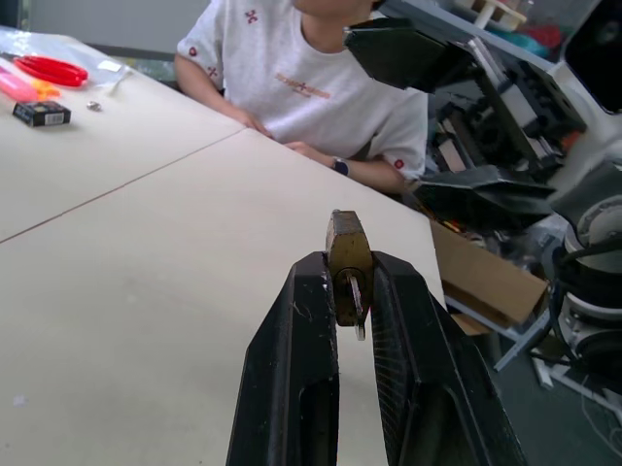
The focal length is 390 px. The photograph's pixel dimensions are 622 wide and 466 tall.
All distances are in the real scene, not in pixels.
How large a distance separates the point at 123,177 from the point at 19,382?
239 mm

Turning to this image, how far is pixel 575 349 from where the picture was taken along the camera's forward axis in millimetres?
267

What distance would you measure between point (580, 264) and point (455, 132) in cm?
14.2

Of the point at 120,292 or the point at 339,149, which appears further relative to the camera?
the point at 339,149

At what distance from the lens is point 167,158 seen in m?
0.457

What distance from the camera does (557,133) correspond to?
15.8cm

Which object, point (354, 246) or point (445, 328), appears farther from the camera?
point (354, 246)

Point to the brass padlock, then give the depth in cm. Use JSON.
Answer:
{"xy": [349, 254], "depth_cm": 9.5}

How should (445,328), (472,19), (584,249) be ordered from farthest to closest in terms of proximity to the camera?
1. (472,19)
2. (584,249)
3. (445,328)

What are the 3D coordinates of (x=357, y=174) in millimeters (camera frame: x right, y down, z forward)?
(97, -129, 803)

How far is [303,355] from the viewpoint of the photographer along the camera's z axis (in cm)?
6.1

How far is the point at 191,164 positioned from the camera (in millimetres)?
469

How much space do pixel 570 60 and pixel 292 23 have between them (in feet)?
2.317

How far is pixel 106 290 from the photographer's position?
0.259 metres

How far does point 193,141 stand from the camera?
53.1 centimetres

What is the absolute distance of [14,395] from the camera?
18.4 cm

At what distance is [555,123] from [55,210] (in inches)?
13.33

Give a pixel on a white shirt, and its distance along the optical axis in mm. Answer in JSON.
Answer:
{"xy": [311, 82], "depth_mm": 769}

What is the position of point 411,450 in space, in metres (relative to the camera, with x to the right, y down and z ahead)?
(0.017, 0.036, 0.063)

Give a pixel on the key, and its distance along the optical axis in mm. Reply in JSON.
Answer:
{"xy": [357, 302], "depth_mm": 88}
